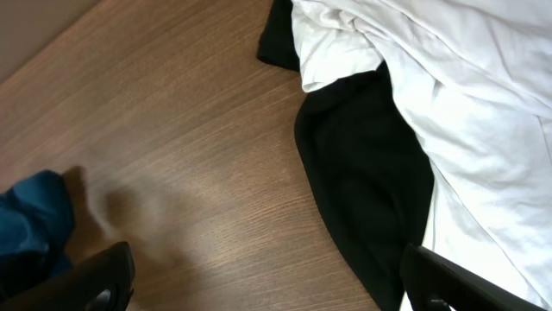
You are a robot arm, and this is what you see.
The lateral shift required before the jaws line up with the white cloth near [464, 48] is 0.148 meters to the right.
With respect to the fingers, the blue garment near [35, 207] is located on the left.
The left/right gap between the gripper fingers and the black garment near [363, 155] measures 0.078 meters to the right.
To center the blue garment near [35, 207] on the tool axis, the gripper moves 0.280 meters to the left and 0.120 meters down.
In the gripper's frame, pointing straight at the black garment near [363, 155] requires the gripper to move down.
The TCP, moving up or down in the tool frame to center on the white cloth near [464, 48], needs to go 0.057 meters up.
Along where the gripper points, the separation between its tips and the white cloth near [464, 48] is 0.160 meters.
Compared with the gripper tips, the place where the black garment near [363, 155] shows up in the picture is higher.
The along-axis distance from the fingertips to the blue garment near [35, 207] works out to 0.196 meters.
